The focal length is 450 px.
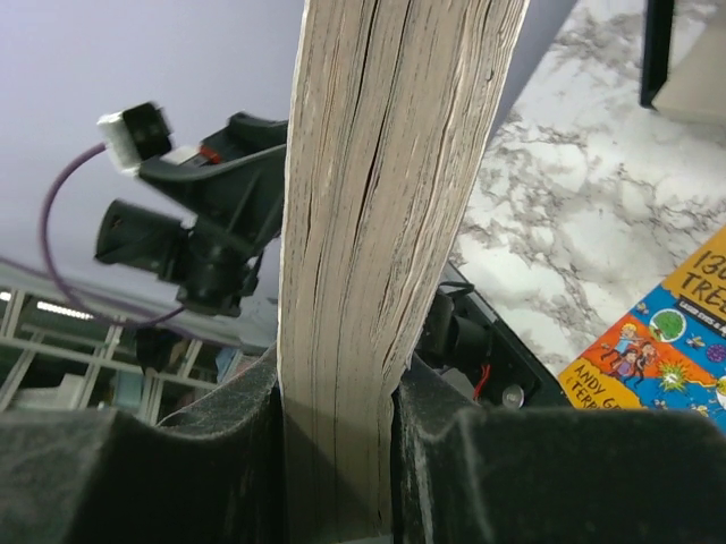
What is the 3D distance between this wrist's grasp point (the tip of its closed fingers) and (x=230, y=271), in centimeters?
28.4

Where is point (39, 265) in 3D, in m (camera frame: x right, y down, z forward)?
(-0.476, -0.014, 0.638)

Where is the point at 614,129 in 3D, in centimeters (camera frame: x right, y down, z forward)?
(28.3, -16.6, 50.3)

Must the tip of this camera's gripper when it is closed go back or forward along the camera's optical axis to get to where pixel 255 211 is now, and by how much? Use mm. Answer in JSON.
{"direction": "forward", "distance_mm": 160}

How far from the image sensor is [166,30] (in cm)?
55.2

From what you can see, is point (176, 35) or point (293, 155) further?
point (176, 35)

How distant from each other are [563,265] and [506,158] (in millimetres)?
222

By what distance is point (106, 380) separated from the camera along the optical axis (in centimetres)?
243.6

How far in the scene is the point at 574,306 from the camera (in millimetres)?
475

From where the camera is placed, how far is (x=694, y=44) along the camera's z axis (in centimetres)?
42.0

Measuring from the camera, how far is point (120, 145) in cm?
33.7

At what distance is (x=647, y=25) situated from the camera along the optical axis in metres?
0.422

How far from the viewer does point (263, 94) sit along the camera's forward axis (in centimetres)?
62.0

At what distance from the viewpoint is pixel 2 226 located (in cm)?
60.3

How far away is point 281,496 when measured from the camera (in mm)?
93

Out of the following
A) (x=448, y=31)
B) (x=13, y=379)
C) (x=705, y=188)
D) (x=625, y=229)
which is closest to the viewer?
(x=448, y=31)

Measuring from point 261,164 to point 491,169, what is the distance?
473 mm

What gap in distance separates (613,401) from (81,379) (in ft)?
8.655

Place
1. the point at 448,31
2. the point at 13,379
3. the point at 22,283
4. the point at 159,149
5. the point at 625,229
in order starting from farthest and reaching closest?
the point at 13,379
the point at 22,283
the point at 625,229
the point at 159,149
the point at 448,31

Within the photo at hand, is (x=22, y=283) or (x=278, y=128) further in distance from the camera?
(x=22, y=283)

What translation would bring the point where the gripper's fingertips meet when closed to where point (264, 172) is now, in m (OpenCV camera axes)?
(-0.061, -0.087, 0.144)

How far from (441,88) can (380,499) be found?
86mm

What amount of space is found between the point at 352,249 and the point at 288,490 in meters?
0.054

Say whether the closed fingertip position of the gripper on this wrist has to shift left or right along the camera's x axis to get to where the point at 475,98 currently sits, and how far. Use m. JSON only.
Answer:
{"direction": "right", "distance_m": 0.025}

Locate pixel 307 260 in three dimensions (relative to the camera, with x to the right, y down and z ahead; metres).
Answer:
(-0.011, -0.003, 0.085)

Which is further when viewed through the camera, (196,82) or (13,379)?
(13,379)

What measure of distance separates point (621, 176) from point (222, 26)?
0.516m
